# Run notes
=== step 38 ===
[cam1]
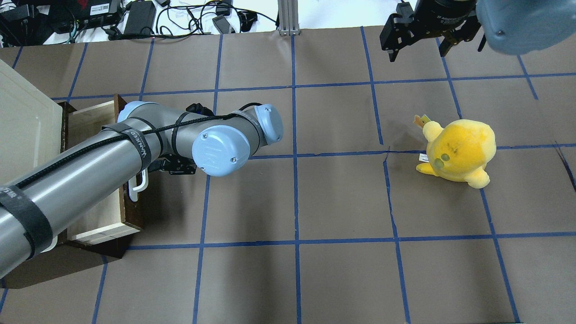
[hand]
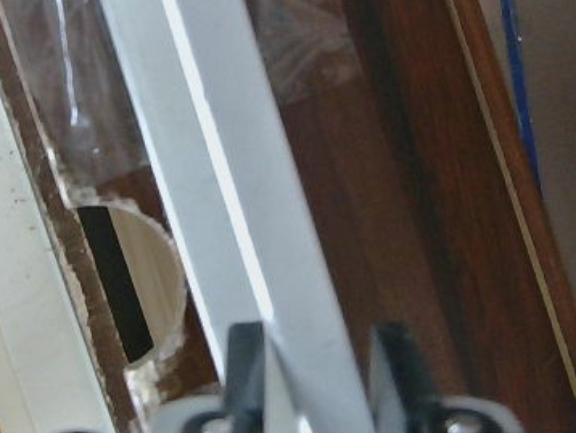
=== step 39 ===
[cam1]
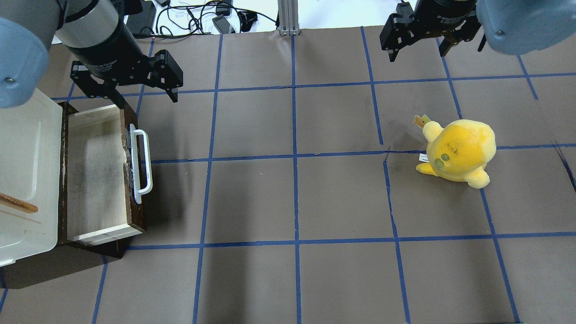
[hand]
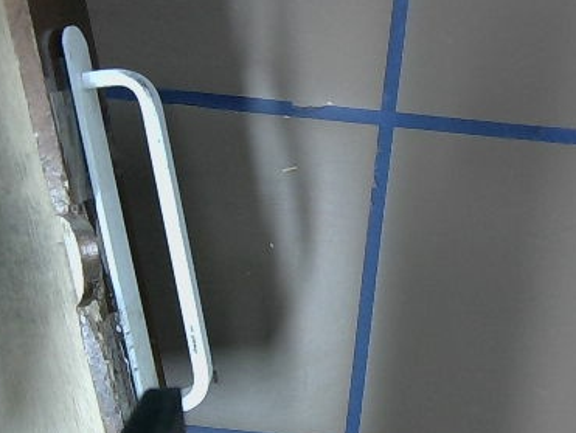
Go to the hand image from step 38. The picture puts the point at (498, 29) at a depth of 32.9 centimetres.
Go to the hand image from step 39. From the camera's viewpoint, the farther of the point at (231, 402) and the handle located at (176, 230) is the point at (231, 402).
